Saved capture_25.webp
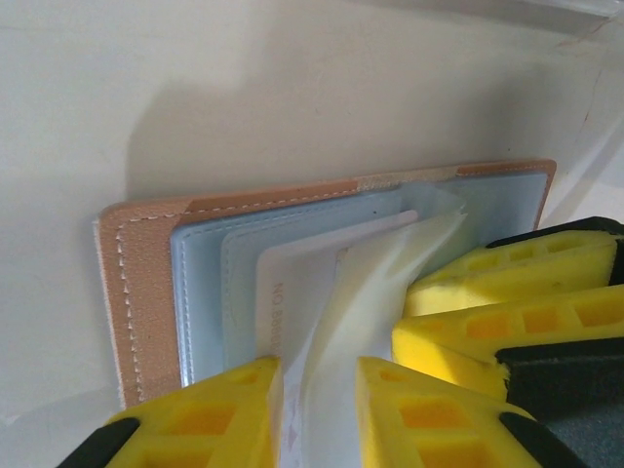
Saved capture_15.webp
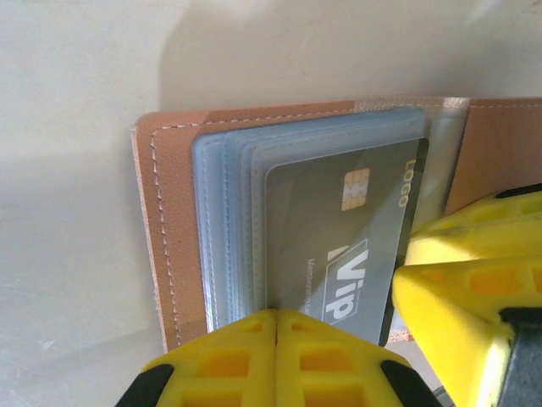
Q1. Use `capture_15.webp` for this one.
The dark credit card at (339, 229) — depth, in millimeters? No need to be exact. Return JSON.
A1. {"value_mm": 92}

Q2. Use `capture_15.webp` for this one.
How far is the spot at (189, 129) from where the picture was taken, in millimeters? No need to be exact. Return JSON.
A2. {"value_mm": 70}

